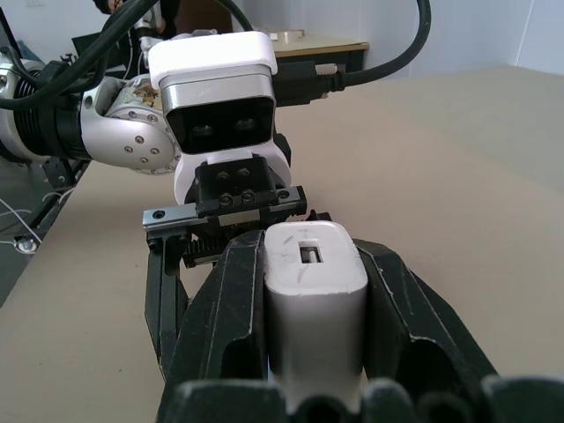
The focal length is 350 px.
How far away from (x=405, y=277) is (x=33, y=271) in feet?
0.79

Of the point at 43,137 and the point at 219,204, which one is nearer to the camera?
the point at 219,204

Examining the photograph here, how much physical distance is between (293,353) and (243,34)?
0.352 feet

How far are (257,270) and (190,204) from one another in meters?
0.10

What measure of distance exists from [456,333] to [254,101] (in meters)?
0.10

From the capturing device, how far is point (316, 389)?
0.08 meters

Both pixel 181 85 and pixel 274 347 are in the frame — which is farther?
pixel 181 85

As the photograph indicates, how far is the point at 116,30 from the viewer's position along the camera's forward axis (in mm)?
142

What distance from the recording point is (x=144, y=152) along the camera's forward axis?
0.776 feet

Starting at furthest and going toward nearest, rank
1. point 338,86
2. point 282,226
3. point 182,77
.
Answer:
point 338,86
point 182,77
point 282,226

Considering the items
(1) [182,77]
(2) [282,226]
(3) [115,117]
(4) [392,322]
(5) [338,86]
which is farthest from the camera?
(3) [115,117]

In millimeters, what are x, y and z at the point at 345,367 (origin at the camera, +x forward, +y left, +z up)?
(76, -15, -34)

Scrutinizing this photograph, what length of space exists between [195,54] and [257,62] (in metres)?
0.02

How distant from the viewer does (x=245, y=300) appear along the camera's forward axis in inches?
2.45

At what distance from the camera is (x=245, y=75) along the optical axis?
0.402 feet

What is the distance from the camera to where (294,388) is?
7.8 centimetres

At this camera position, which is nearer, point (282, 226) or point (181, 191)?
point (282, 226)

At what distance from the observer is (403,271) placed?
0.07m

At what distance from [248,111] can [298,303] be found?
0.280ft

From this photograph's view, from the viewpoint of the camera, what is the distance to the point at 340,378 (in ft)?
0.25

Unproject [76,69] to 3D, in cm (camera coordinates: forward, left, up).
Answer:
(15.3, 8.9, 6.3)

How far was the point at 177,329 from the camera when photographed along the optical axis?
0.396 ft

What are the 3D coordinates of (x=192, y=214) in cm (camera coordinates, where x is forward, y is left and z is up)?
(15.9, 3.8, -0.2)
